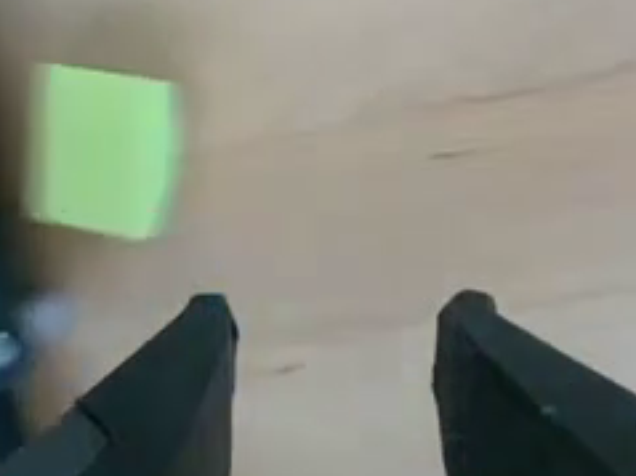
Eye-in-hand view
Tell me the distance from the viewpoint to the green block. Reply in plain English.
The green block sits about 189 mm away.
How far should the jaws open to grab the green block? Reply in plain English.
35 mm, roughly.
